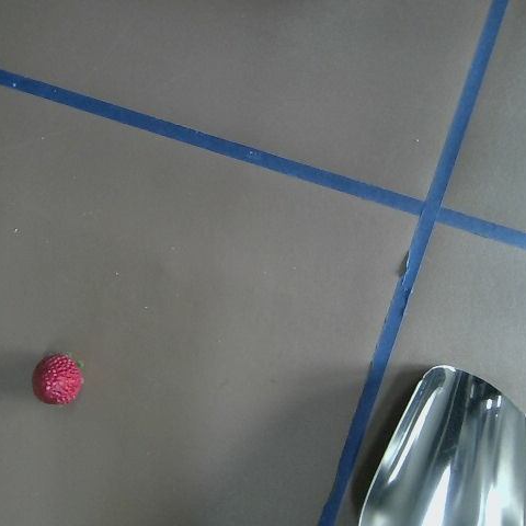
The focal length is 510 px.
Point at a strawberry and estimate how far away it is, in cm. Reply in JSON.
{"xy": [56, 380], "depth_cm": 31.4}
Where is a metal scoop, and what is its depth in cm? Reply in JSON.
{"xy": [443, 455], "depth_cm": 31.5}
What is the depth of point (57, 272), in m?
0.34
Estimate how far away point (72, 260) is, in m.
0.34
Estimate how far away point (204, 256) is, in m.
0.33
